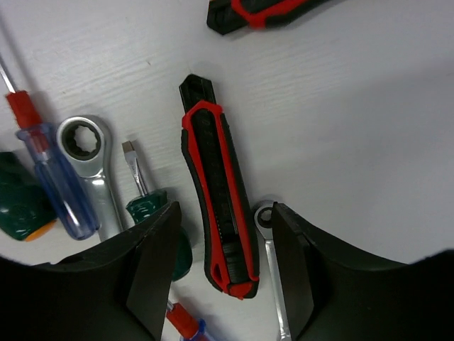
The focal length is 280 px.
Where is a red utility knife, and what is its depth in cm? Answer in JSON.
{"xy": [219, 199], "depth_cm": 17.6}
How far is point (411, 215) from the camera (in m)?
0.202
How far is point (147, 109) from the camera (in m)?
0.180
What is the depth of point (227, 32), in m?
0.162
